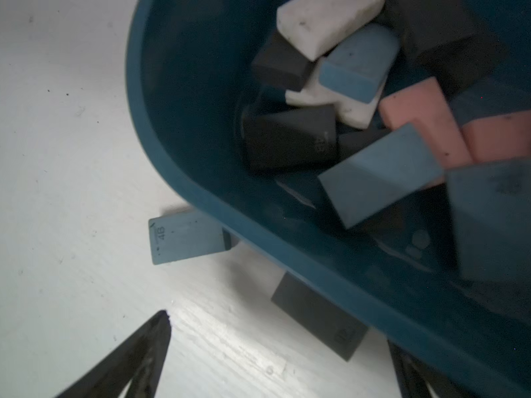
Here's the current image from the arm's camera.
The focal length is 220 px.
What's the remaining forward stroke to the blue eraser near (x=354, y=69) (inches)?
1.7in

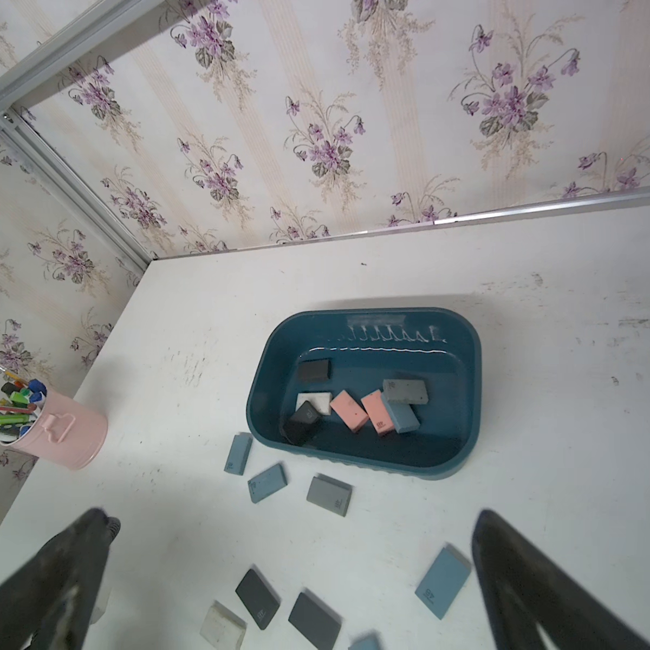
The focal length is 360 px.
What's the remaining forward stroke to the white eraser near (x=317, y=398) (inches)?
12.0in

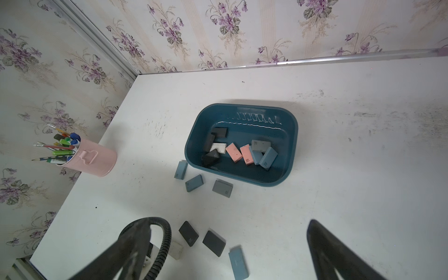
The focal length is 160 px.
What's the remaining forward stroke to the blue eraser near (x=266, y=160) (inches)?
9.1in

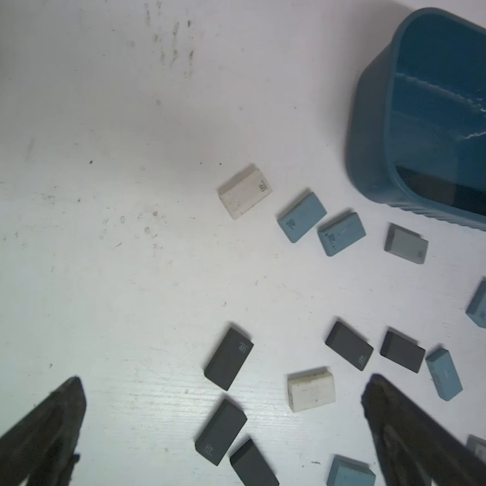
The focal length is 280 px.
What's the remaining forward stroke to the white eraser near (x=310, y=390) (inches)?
4.4in

